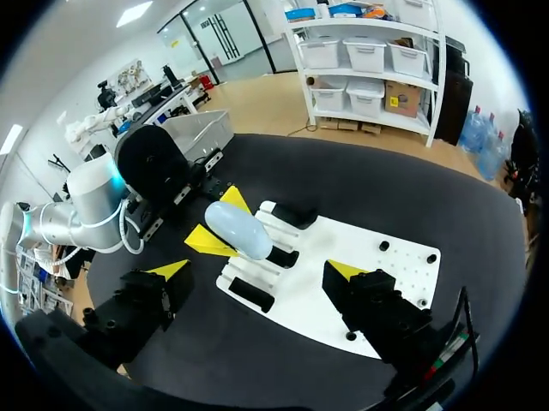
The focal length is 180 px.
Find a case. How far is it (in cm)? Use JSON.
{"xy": [239, 229], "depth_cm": 11.5}
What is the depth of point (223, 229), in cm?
11.7
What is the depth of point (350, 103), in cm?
130.4
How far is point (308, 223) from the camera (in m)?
0.23
